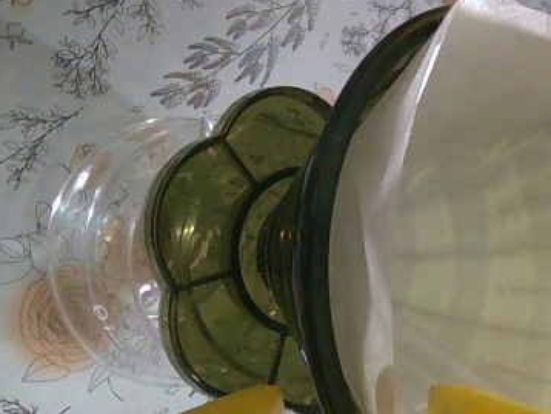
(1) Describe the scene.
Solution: A translucent dark green pour-over cone with a petal-shaped base holds a white paper filter, and a clear round vessel sits beneath it. They are on a pale surface printed with flowers and leafy sprigs. Two yellow gripper tips show at the bottom edge.
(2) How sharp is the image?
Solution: Somewhat soft and grainy
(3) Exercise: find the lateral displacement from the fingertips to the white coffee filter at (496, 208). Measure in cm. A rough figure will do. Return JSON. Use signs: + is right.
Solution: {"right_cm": 4}
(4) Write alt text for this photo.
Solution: A green coffee dripper lined with a white paper filter sits over a clear vessel on a floral-patterned surface.
